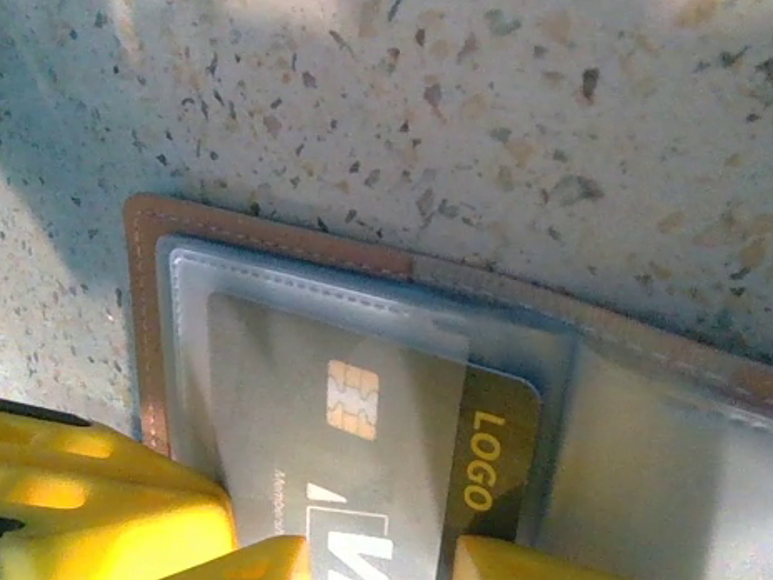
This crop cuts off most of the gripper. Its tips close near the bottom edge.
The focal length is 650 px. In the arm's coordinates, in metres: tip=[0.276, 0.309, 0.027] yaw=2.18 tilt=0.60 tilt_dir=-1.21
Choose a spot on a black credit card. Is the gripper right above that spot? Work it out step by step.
Black credit card: at (355, 437)
Going straight down, the gripper lands at: (405, 547)
Gap right in the image: about -0.009 m
Gap up in the image: about 0.016 m
Image right, in the arm's axes = (cos(yaw), sin(yaw)) = (cos(2.18), sin(2.18)) = (-0.572, 0.820)
Image up, in the arm's axes = (-sin(yaw), cos(yaw)) = (-0.820, -0.572)
Move = gap right * image right + gap up * image up = -0.009 * (-0.572, 0.820) + 0.016 * (-0.820, -0.572) = (-0.008, -0.017) m
Goal = tip + move = (0.276, 0.309) + (-0.008, -0.017) = (0.268, 0.292) m
Distance to move = sqrt((-0.008)^2 + (-0.017)^2) = 0.019 m
Lined up (within 0.02 m)? 0.019 < 0.02, so yes
